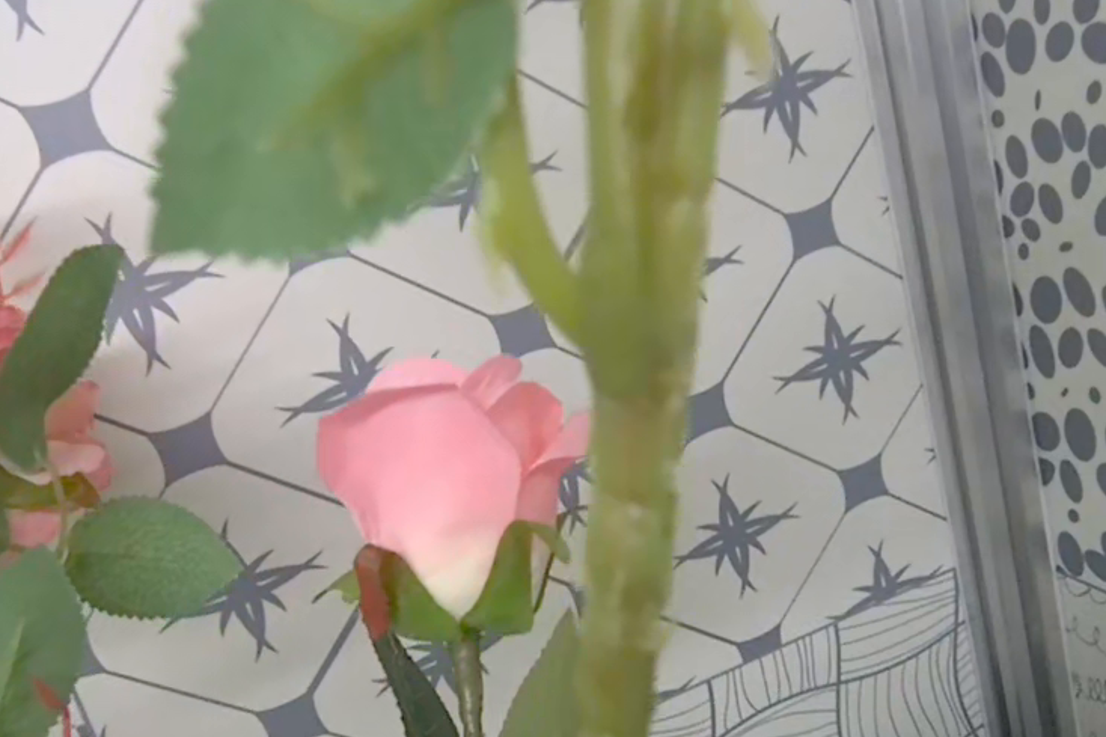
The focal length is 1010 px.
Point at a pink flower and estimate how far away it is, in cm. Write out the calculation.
Location: (454, 448)
Endpoints: (368, 542), (527, 383)
Size in the image = √((527 − 368)² + (542 − 383)²) = 225 px
True size ≈ 4.5 cm
Distance = focal length × true size / size in the image = 1010 × 4.5 / 225 = 20.2 cm
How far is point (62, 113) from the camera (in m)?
0.354
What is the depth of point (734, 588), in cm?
46.5
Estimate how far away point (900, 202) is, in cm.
44.4
